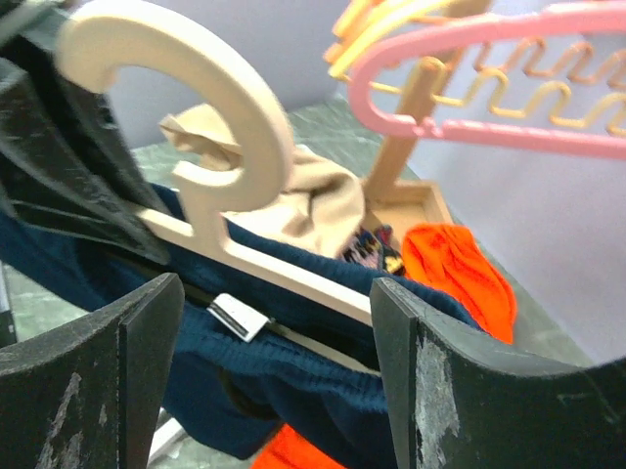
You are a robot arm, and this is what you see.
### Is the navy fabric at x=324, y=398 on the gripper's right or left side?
That's right.

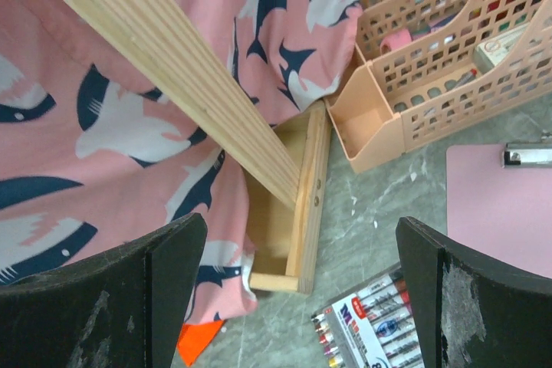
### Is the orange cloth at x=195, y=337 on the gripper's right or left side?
That's left.

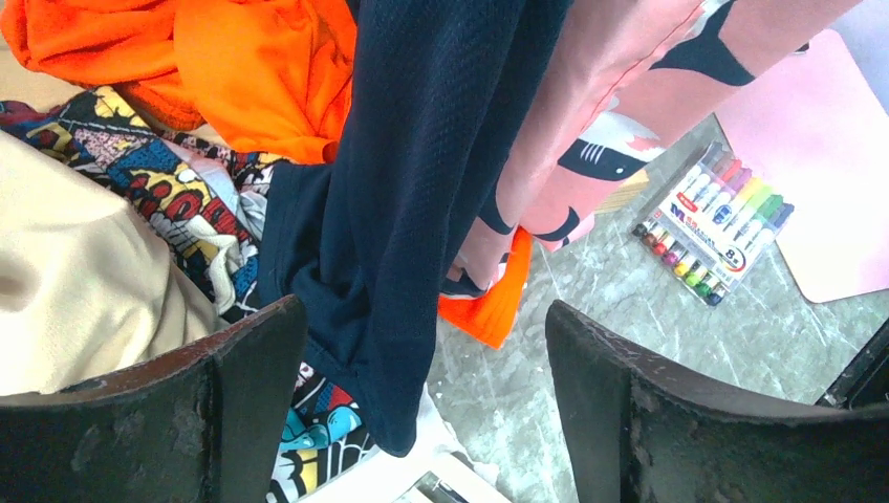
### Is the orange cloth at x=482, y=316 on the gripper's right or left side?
That's right.

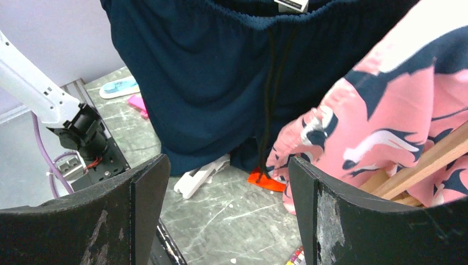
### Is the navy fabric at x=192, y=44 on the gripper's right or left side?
That's left.

